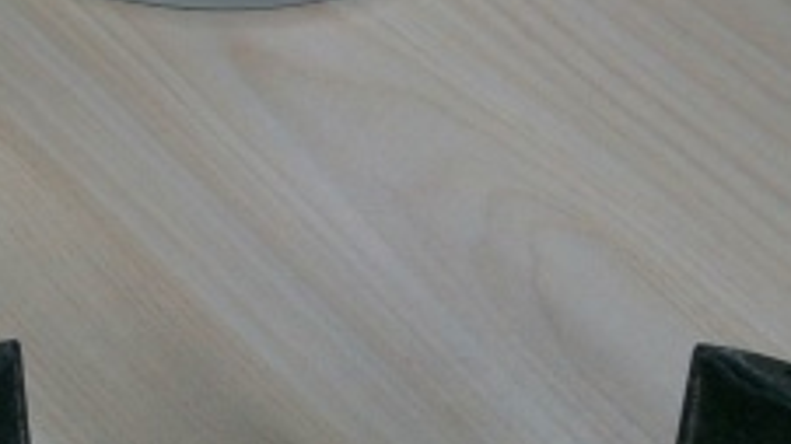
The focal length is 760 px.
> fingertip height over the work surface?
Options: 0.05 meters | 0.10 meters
0.05 meters
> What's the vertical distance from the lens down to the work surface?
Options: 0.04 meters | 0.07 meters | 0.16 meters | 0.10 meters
0.16 meters
